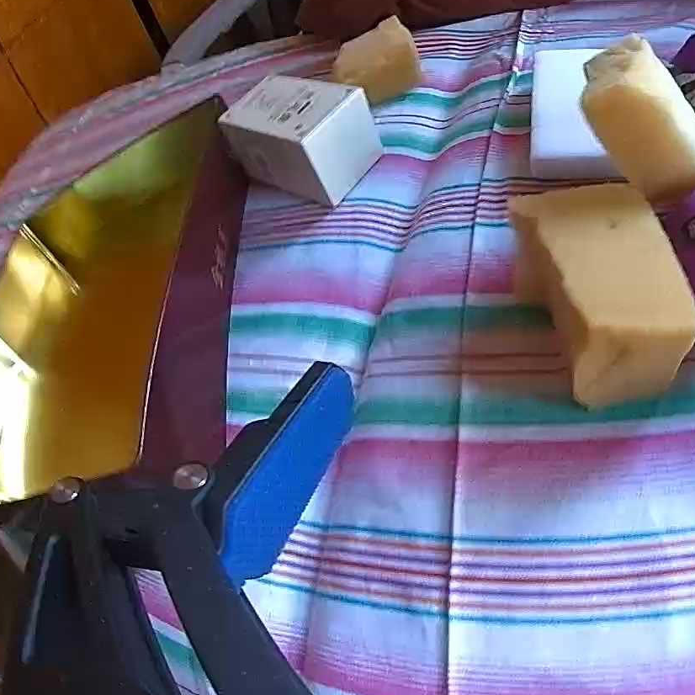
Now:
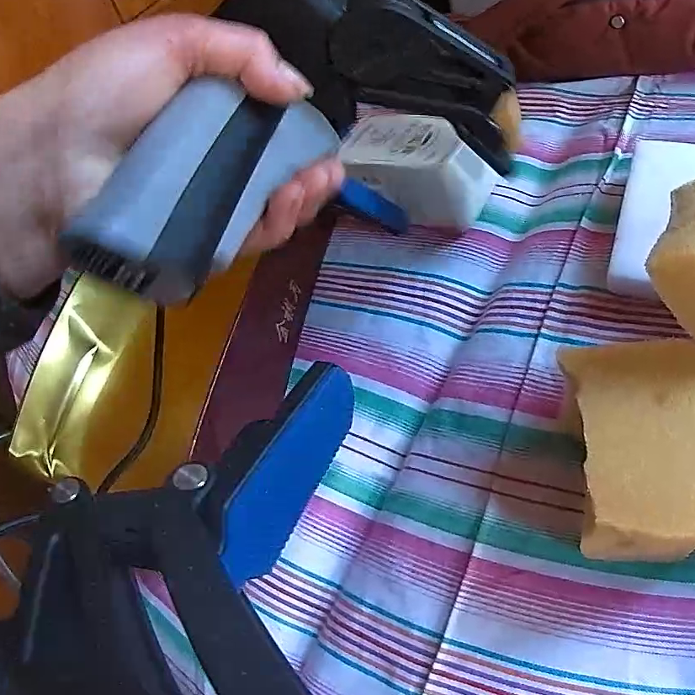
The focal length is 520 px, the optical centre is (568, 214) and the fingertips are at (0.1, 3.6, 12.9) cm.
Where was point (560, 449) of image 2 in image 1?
[523, 318]
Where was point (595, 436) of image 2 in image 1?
[563, 259]
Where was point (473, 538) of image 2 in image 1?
[455, 424]
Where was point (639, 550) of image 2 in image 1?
[629, 372]
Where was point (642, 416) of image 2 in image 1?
[601, 238]
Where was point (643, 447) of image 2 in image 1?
[610, 261]
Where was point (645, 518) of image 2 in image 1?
[633, 316]
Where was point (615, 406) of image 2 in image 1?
[574, 235]
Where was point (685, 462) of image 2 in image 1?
[652, 267]
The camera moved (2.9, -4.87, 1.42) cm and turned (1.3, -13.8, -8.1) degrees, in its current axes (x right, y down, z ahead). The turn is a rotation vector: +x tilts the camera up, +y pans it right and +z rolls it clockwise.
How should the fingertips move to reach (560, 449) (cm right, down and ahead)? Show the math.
Match in image 1: (523, 318)
Lens distortion: too large to triangulate
Depth by eye ≈ 20.2 cm
Right of the camera ≈ -0.3 cm
Down from the camera ≈ 9.8 cm
Offset = (right, down, depth) - fingertips = (-0.3, 9.8, 20.2) - (0.1, 3.6, 12.9) = (-0.4, 6.2, 7.3) cm
Would closing now pinch that exact spot? no
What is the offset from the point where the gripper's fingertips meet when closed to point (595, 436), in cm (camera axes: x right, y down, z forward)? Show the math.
Match in image 1: (563, 259)
Lens distortion: too large to triangulate
Depth by eye ≈ 15.3 cm
Right of the camera ≈ 0.9 cm
Down from the camera ≈ 7.0 cm
Offset = (right, down, depth) - fingertips = (0.9, 7.0, 15.3) - (0.1, 3.6, 12.9) = (0.8, 3.4, 2.4) cm
Would closing now pinch that exact spot? no
